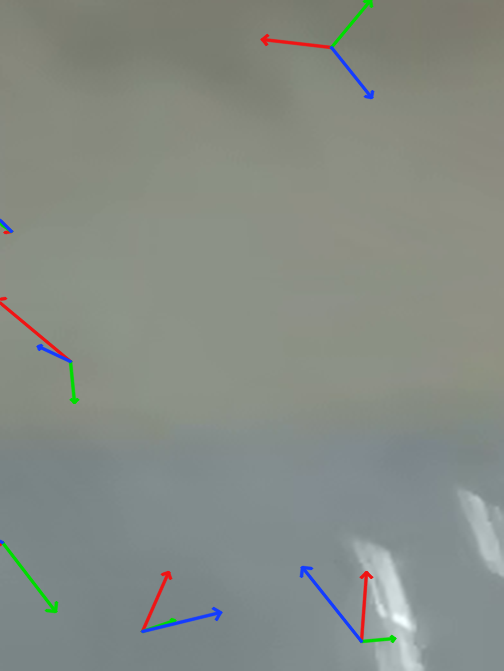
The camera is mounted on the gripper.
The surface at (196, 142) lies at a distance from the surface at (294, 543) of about 140 millimeters.
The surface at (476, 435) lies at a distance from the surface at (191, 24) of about 178 millimeters.
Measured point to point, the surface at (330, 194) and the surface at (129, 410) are 96 millimeters apart.
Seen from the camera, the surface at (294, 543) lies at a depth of 281 millimeters.
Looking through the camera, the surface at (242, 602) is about 267 millimeters away.
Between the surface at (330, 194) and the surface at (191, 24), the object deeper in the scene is the surface at (191, 24).
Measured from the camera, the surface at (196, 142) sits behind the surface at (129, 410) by 84 millimeters.
